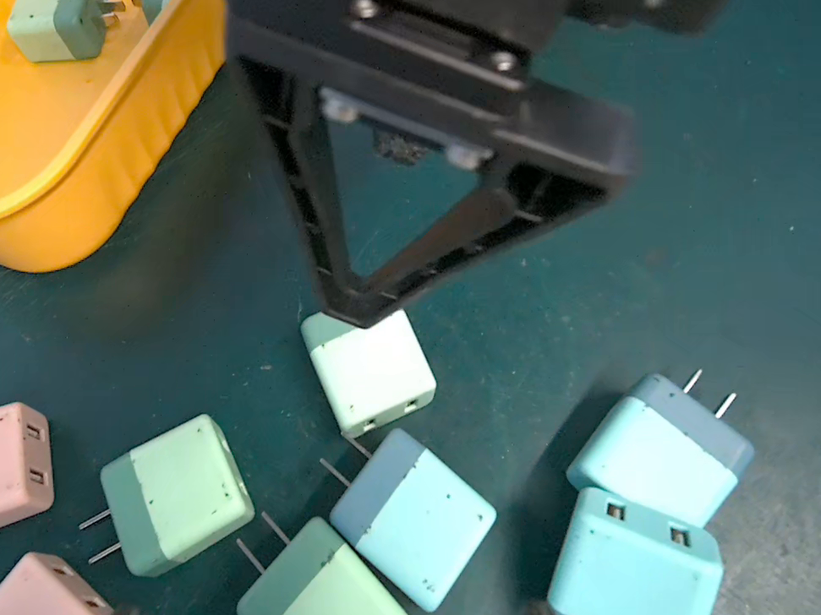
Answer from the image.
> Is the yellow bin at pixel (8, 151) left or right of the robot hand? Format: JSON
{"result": "left"}
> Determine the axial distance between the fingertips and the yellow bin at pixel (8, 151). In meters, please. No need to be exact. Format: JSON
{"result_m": 0.23}
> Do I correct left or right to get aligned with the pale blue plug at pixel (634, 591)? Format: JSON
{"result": "right"}
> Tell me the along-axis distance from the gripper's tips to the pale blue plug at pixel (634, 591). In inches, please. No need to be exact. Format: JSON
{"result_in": 2}
